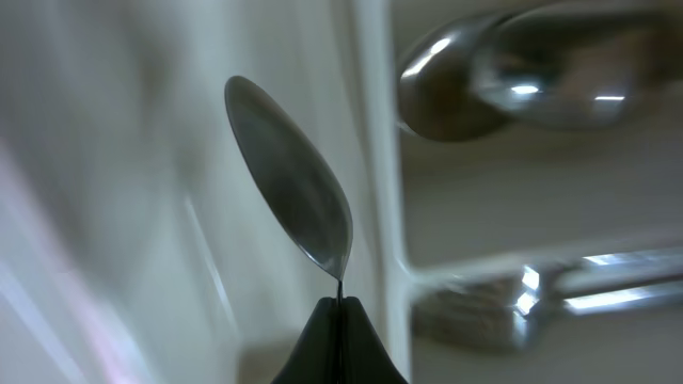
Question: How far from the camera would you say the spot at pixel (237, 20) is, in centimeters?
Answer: 11.1

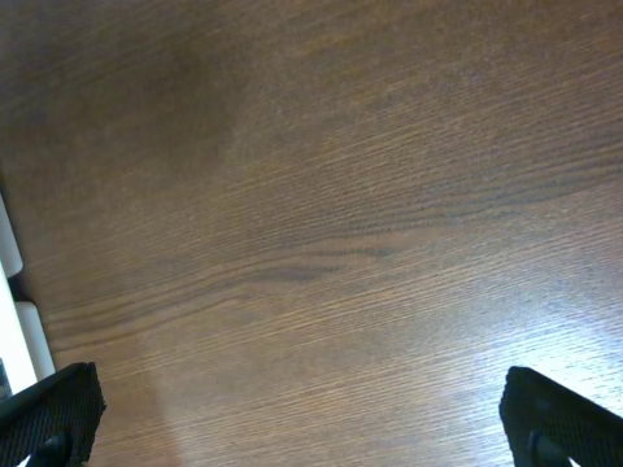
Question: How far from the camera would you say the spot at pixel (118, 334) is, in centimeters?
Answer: 29.0

